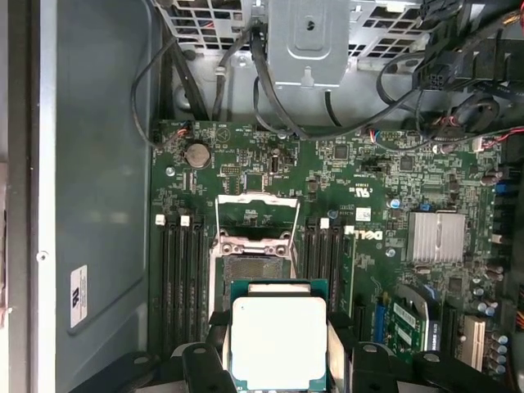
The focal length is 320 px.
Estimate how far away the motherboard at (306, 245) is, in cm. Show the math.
Real span ≈ 30.9 cm
Endpoints: (150, 237), (492, 256)
Span in pixels = sqrt((492 - 150)^2 + (256 - 237)^2) = 343 px
Depth = focal length * real span / span in pixels = 320 * 30.9 / 343 = 28.8 cm
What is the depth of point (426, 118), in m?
0.294
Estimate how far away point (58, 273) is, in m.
0.141
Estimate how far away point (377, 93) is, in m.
0.295
